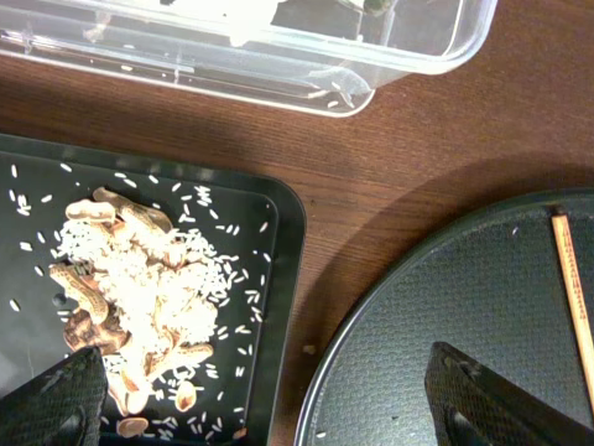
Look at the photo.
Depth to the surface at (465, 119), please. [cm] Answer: approximately 26.6 cm
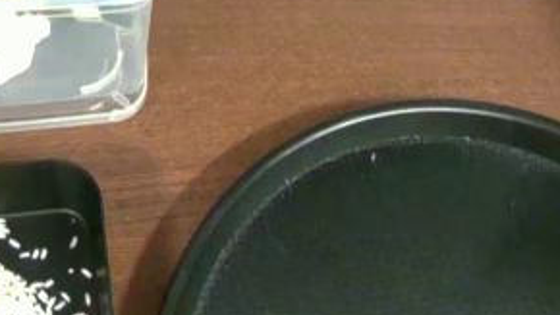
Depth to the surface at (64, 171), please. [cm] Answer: approximately 31.9 cm
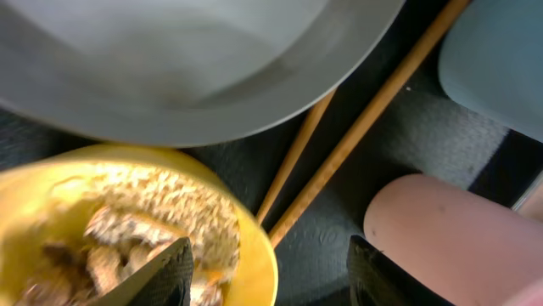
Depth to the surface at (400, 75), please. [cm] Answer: approximately 13.7 cm
